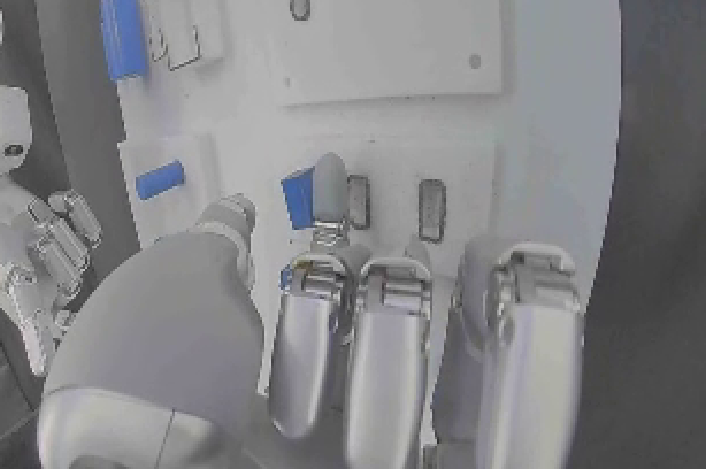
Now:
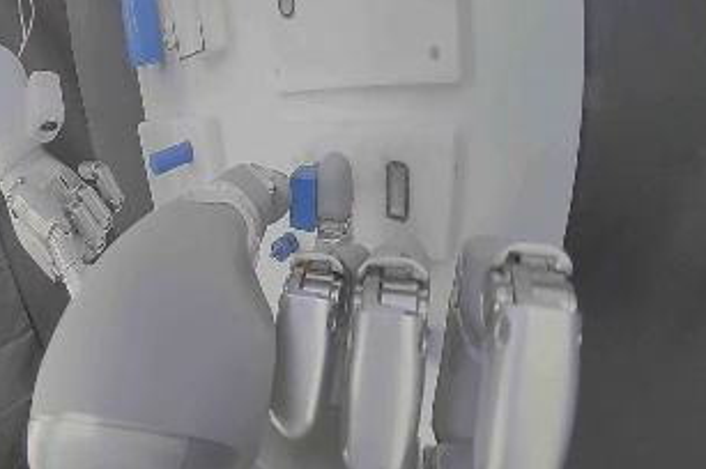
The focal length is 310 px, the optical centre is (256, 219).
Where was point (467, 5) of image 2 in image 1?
[507, 12]
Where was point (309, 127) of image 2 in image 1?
[325, 143]
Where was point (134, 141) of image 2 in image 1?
[114, 165]
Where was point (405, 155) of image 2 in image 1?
[441, 172]
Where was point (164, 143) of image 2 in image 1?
[151, 164]
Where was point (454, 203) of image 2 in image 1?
[489, 221]
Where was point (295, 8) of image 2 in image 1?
[310, 10]
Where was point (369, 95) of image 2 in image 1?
[395, 107]
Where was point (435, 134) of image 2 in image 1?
[474, 149]
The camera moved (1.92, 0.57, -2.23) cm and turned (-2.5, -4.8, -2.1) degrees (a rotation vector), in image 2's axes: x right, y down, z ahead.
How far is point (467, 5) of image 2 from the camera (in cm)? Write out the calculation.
Match in image 1: (507, 12)
Lens distortion: too large to triangulate
Estimated depth ≈ 9.5 cm
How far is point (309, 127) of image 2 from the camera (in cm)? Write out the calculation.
Match in image 1: (325, 143)
Lens distortion: too large to triangulate
Estimated depth ≈ 17.1 cm
